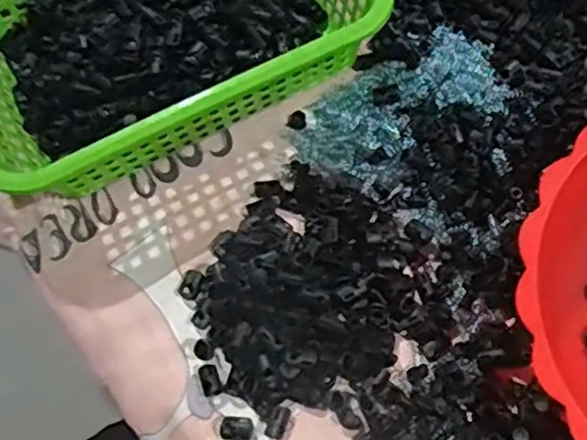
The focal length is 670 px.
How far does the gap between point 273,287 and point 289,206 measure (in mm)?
67

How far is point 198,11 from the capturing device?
49.5 centimetres

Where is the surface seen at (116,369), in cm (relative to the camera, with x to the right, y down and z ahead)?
(-11.1, 9.6, 44.6)

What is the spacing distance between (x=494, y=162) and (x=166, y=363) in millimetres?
254

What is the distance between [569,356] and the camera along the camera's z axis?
38.7 centimetres

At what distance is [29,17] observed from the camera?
1.686 ft

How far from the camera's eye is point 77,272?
47.4cm

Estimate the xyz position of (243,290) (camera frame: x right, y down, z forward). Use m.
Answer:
(-0.030, 0.046, 0.438)

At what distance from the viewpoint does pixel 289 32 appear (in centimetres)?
52.0

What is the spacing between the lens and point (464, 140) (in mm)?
450

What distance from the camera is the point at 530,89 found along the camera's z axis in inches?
18.20

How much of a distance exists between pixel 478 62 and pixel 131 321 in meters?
0.31

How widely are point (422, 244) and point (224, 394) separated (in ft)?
0.54

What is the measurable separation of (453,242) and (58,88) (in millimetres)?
298

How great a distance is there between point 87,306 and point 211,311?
3.28 inches

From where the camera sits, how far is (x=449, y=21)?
507 millimetres

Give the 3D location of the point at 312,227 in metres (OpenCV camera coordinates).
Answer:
(0.015, 0.005, 0.465)

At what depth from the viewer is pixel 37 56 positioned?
1.670 feet
